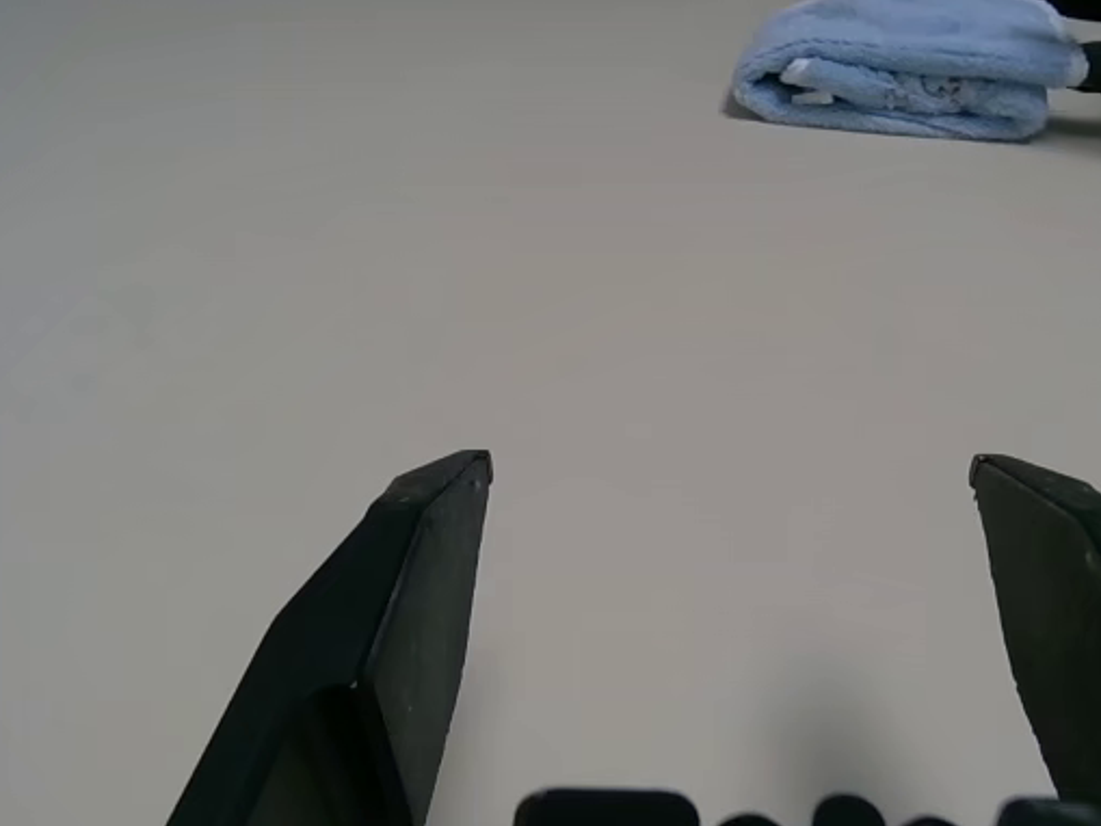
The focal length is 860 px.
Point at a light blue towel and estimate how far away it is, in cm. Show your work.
Pixel: (907, 55)
Edge pixels: (752, 43), (1086, 69)
Size in the image = √((1086 - 752)² + (69 - 43)²) = 335 px
Real size ≈ 16.8 cm
Depth = focal length · real size / size in the image = 860 · 16.8 / 335 = 43.1 cm
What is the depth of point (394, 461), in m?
0.238
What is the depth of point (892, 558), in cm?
21.7
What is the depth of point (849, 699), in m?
0.185
